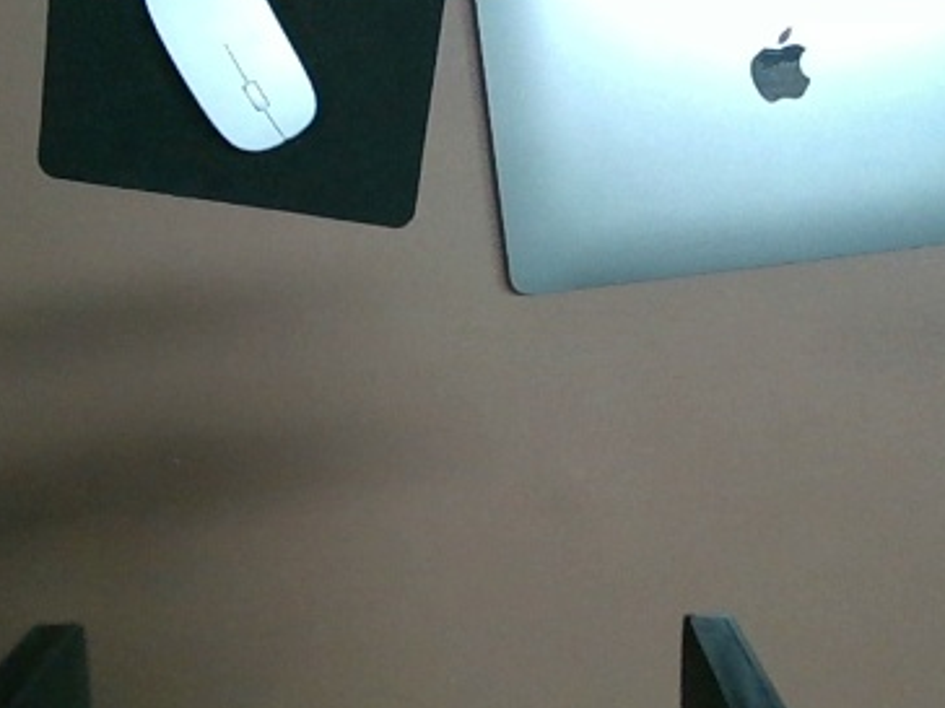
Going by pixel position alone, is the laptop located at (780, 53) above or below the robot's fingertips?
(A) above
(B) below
A

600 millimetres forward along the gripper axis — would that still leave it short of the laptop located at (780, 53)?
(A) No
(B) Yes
A

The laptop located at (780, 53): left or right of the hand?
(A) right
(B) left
A

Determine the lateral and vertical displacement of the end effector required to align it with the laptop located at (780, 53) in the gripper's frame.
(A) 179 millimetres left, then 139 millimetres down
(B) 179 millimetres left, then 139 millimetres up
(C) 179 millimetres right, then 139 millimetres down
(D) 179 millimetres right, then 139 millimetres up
D

